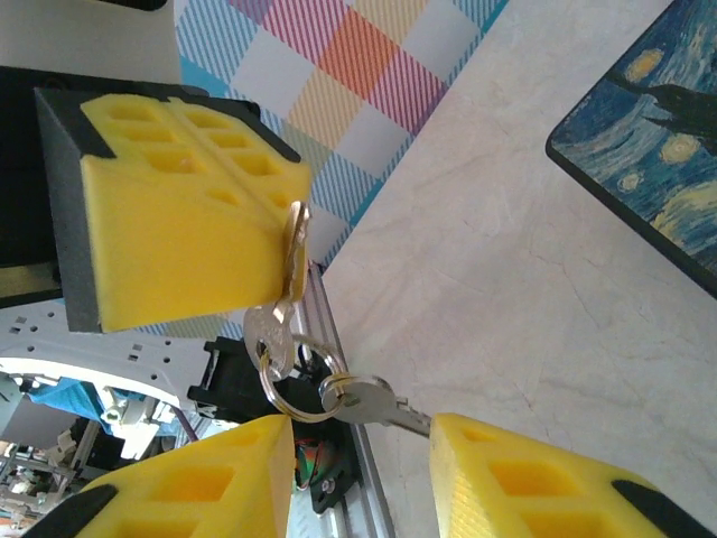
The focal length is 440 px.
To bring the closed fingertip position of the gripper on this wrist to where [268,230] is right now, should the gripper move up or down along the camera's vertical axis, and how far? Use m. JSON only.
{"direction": "up", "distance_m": 0.042}

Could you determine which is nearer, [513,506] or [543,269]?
[513,506]

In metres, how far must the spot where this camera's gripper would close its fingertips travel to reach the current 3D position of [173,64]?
0.12

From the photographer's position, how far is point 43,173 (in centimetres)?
11.4

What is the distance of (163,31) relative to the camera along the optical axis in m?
0.13

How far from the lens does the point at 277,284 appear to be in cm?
8.2

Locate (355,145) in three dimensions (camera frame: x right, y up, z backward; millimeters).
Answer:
(4, 193, -679)

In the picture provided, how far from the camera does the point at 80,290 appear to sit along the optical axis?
0.09m

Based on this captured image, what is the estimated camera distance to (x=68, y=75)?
0.366 feet

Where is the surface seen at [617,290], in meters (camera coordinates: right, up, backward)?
(0.165, -0.013, -0.273)

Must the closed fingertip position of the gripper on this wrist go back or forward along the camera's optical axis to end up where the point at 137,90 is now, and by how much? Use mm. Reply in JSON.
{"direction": "forward", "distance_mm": 25}

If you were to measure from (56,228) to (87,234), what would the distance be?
0.091 ft

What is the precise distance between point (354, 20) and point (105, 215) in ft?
2.04

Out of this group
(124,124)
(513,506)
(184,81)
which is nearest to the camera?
(513,506)

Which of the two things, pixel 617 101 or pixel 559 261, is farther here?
pixel 559 261

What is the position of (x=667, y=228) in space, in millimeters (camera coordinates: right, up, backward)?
(125, 17, -174)

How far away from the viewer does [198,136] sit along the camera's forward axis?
0.10 meters

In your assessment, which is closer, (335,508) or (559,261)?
(559,261)

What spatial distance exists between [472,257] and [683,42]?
229 mm

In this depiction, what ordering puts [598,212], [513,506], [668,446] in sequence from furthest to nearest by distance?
1. [598,212]
2. [668,446]
3. [513,506]

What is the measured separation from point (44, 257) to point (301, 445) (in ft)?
1.27

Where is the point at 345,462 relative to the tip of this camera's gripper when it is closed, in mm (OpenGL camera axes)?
(-9, -147, -323)

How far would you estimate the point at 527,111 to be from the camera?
432 mm

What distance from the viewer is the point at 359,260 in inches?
24.09

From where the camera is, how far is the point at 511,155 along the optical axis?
0.42 meters

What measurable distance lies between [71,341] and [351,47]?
1.650ft
